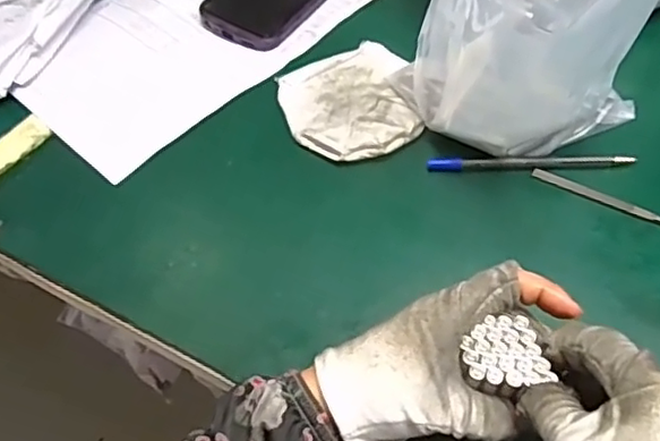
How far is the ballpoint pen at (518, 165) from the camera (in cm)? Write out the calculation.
Opposite edges: (426, 166), (636, 161)
Physical size across the line of sight ~ 14.5 cm
Size in the image = sqrt((636 - 426)**2 + (166 - 161)**2) = 210 px
Focal length ~ 680 px
Depth = focal length * physical size / size in the image = 680 * 14.5 / 210 = 47.0 cm
